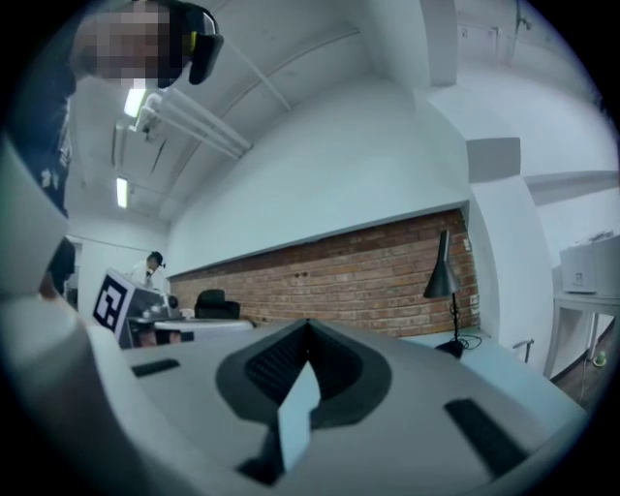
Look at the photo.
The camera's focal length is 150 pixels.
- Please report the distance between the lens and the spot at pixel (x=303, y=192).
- Around 37.3 in.
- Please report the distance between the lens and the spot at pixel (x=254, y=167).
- Around 52.1 in.
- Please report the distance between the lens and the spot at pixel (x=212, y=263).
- Around 56.1 in.
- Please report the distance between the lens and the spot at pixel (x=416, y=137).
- Around 24.7 in.
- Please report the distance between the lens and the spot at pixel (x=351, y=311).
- Around 31.7 in.
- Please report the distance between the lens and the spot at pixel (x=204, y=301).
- Around 40.9 in.
